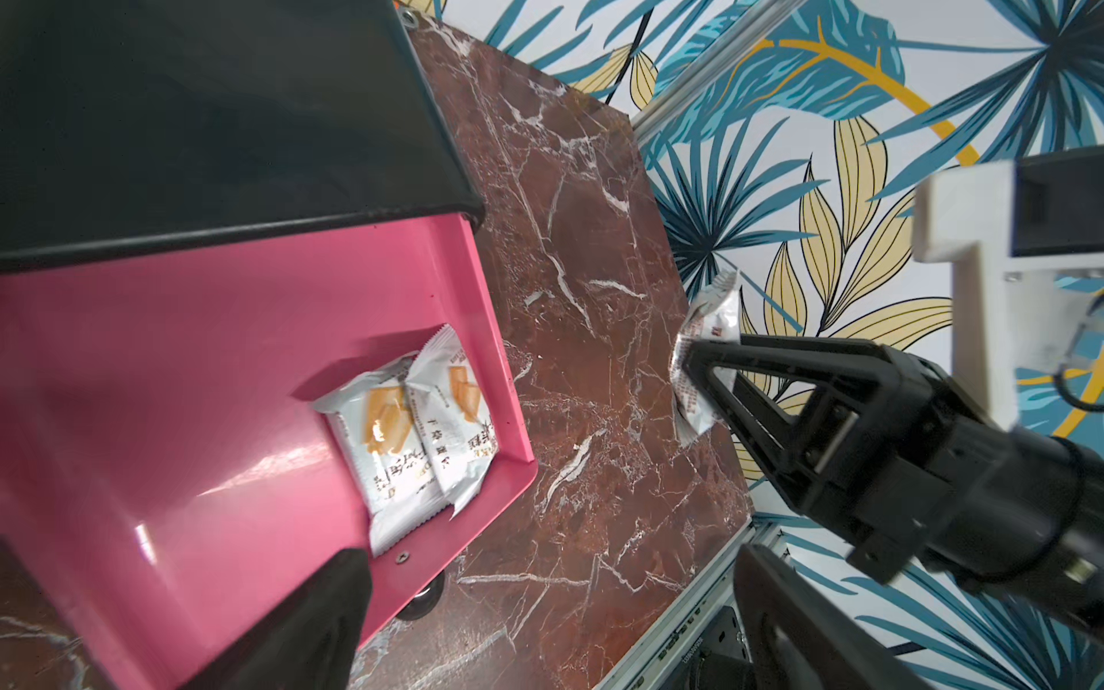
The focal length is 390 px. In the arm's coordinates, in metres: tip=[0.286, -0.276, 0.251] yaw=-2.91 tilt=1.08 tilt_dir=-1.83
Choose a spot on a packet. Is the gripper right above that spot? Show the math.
Packet: at (450, 410)
Where the gripper would land: (317, 542)
Offset right in the picture ≈ 0.018 m
Offset up in the picture ≈ 0.058 m
Picture right, in the arm's axes = (cos(yaw), sin(yaw)) = (cos(-2.91), sin(-2.91)) = (-0.973, -0.230)
Picture up, in the arm's axes = (-sin(yaw), cos(yaw)) = (0.230, -0.973)
Move = offset right * picture right + offset up * picture up = 0.018 * (-0.973, -0.230) + 0.058 * (0.230, -0.973) = (-0.004, -0.061) m
New position = tip + move = (0.286, -0.276) + (-0.004, -0.061) = (0.282, -0.337) m
Length of the move = sqrt((-0.004)^2 + (-0.061)^2) = 0.061 m
Lined up (within 0.02 m)? 0.061 >= 0.02, so no
